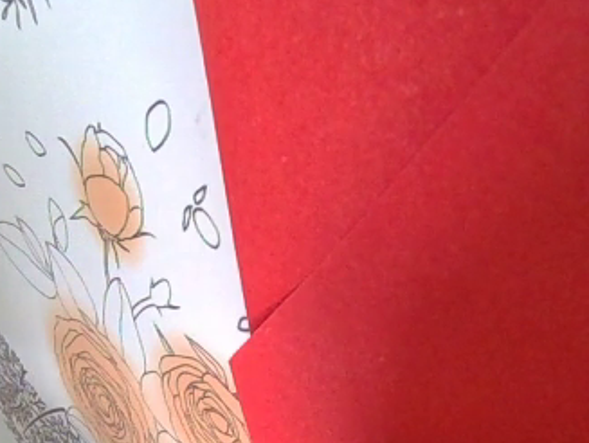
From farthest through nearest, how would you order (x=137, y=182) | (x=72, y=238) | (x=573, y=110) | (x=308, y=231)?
(x=72, y=238) → (x=137, y=182) → (x=308, y=231) → (x=573, y=110)

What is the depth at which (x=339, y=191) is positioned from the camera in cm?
7.2

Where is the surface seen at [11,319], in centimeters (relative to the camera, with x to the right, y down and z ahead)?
(-6.6, 2.4, 17.3)

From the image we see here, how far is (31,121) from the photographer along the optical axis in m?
0.121

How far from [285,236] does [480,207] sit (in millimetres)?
27

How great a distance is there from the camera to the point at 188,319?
10.6cm

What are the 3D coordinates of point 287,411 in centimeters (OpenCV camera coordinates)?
(-0.1, 2.6, 9.4)

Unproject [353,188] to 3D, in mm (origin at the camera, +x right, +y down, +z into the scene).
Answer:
(6, -3, 70)

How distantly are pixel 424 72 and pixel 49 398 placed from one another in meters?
0.147

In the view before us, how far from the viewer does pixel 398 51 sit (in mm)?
60

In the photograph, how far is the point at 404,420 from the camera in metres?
0.076

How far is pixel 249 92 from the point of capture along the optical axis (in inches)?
3.03

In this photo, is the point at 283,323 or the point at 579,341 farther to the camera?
the point at 283,323

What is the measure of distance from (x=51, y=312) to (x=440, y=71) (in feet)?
0.378

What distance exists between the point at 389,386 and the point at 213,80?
0.127 ft

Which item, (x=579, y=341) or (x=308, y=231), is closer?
(x=579, y=341)

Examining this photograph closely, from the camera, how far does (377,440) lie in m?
0.081

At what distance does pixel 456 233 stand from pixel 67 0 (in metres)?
0.064

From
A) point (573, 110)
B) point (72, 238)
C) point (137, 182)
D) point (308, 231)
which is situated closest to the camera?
point (573, 110)

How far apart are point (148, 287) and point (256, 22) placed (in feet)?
0.173

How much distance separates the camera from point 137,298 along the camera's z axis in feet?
0.381

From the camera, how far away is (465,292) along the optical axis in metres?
0.063

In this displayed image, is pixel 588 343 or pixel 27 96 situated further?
pixel 27 96
